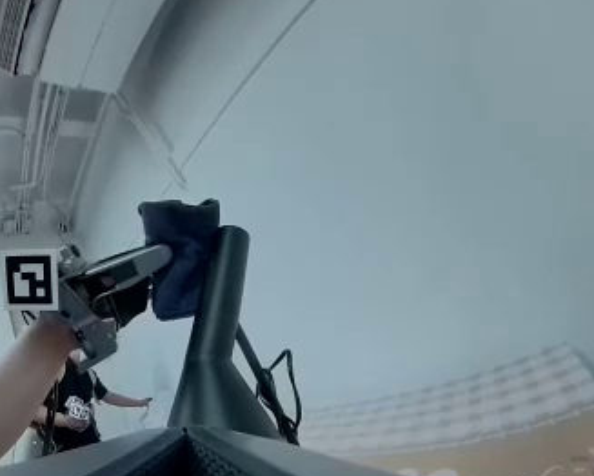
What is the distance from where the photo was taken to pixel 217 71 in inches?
52.45

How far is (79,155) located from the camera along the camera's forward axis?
1.95 metres

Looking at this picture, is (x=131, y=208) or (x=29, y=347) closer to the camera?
(x=29, y=347)

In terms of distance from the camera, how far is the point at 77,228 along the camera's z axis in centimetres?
239.4

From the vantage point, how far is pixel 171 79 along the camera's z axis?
152.8cm

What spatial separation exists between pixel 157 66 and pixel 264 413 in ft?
6.91

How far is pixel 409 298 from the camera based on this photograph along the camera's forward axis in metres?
0.92

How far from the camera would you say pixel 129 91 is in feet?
5.75

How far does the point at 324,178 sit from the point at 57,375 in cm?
101.8

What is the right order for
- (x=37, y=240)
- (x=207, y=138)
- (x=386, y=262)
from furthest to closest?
(x=37, y=240) > (x=207, y=138) > (x=386, y=262)

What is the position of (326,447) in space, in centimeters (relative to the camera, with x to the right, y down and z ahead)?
(12.8, 58.1, 68.1)

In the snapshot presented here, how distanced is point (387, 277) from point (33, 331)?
3.157 feet

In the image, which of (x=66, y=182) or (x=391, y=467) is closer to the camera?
(x=391, y=467)

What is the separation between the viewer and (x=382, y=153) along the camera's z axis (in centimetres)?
97.2

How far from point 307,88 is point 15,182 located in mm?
2512

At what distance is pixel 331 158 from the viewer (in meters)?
1.06

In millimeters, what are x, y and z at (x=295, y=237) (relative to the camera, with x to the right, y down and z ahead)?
(-6, -4, 1144)

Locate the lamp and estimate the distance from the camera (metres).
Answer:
[217, 349], 0.226 metres
